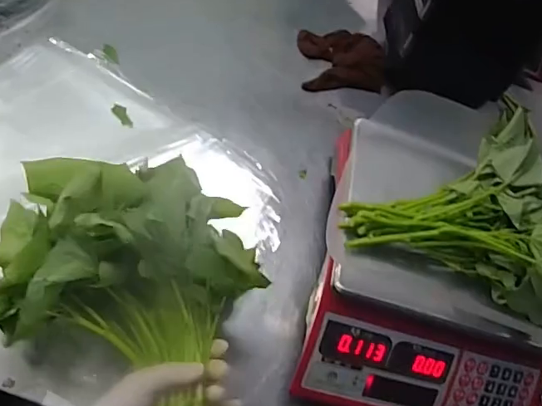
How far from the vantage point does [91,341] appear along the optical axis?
48.2 centimetres

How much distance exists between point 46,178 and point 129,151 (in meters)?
0.172

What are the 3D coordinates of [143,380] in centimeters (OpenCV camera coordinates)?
(-10.0, 14.4, 38.5)

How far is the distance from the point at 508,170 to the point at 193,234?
0.349 meters

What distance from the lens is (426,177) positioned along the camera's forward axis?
0.599 m

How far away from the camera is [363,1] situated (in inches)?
35.84

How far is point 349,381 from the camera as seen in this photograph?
48.5 cm

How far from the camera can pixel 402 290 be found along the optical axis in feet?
1.592

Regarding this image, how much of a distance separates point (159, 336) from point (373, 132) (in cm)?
33.0

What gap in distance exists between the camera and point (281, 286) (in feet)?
1.870

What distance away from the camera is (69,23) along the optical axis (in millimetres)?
703

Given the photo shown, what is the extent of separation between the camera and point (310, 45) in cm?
79.0

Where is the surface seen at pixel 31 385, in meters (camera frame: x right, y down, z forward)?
(-0.230, 0.182, 0.440)

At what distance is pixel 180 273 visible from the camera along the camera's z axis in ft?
1.400

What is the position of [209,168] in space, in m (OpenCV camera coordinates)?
(-0.073, -0.041, 0.608)
